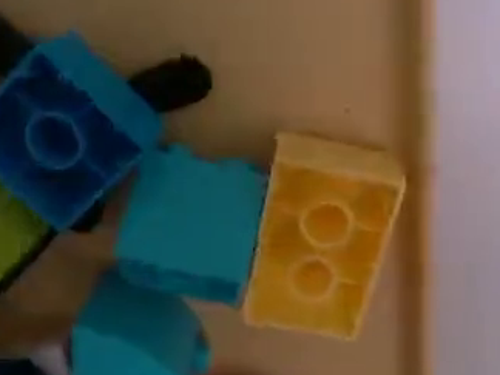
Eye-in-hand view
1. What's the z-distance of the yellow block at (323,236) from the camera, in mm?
151 mm
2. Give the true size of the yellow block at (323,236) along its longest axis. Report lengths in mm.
50 mm
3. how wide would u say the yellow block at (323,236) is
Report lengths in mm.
32 mm
